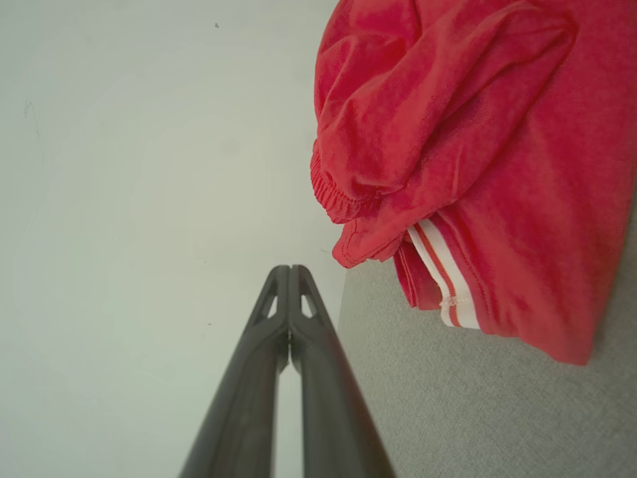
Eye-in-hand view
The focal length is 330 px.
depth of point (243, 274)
Approximately 552 mm.
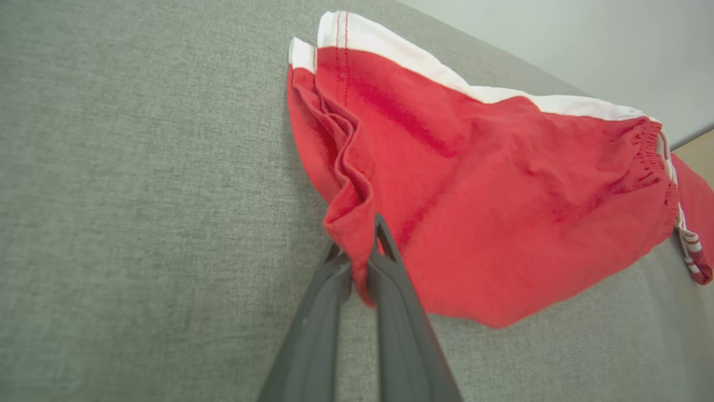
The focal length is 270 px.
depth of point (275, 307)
Approximately 95 mm.
